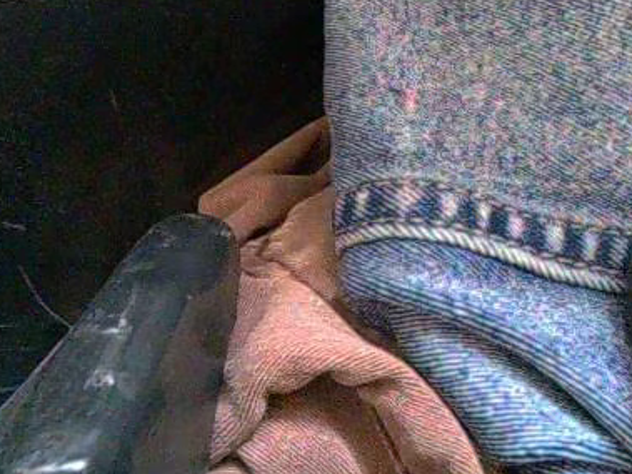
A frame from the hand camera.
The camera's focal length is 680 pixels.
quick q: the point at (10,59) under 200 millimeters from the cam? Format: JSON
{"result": true}
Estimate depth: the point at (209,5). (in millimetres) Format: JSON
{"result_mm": 108}
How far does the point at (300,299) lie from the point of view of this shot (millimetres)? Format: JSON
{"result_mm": 96}
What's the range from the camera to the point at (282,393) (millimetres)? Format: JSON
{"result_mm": 90}
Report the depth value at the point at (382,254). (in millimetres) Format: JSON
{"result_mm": 89}
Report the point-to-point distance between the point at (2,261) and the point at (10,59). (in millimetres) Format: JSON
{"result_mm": 35}
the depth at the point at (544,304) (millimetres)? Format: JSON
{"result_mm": 89}
